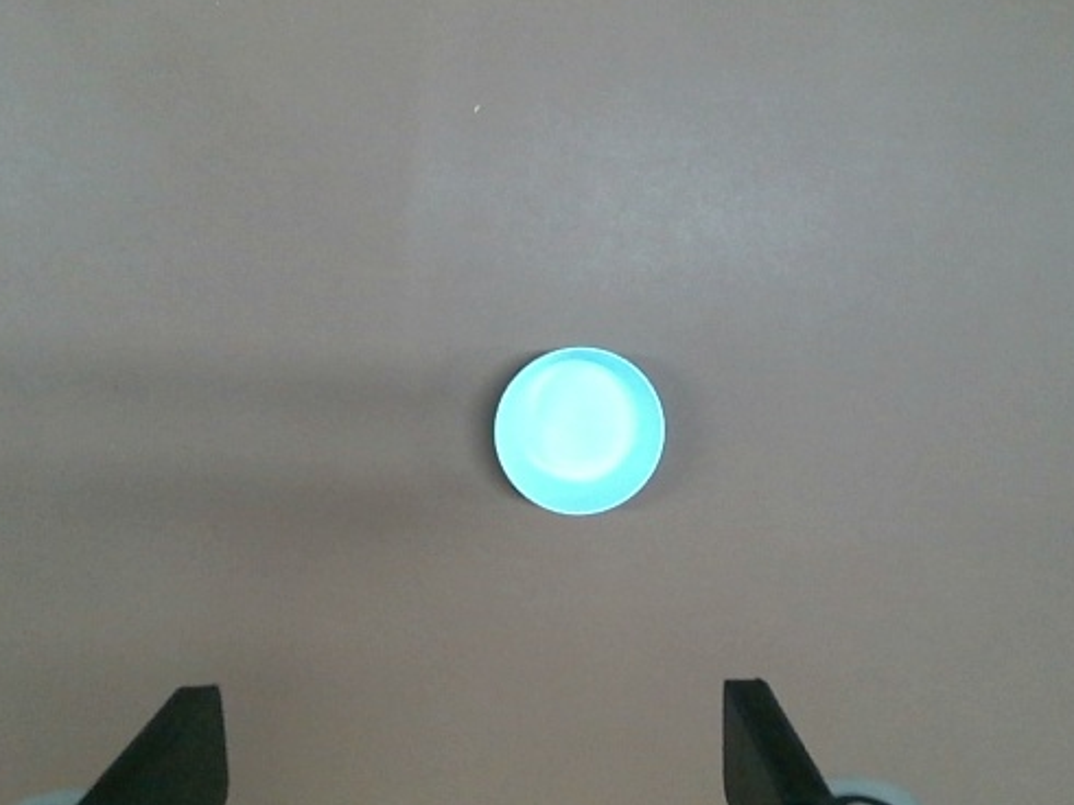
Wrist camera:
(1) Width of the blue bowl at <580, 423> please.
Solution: approx. 12.3 cm
